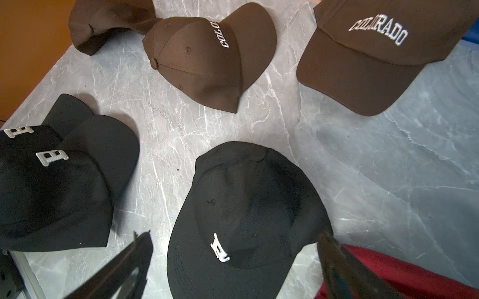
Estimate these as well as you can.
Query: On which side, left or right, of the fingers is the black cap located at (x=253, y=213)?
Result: Right
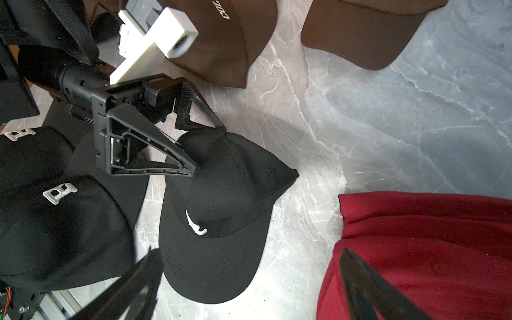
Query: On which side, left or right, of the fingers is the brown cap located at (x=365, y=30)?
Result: Right
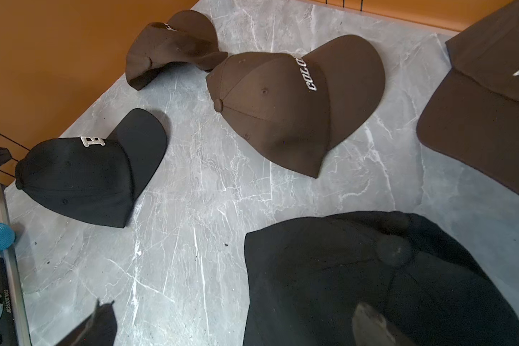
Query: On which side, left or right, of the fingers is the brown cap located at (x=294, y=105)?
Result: Right
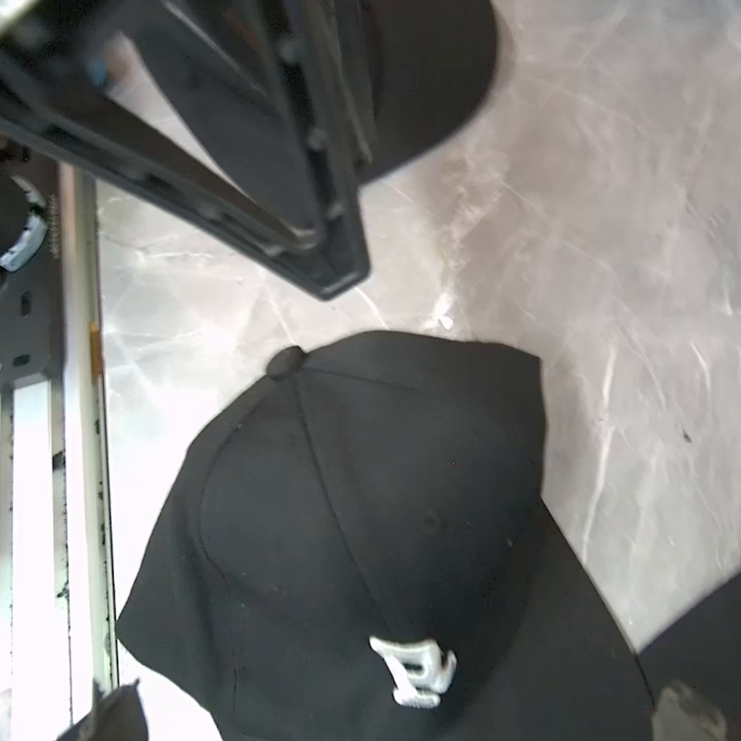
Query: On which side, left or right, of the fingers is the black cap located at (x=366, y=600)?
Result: Left
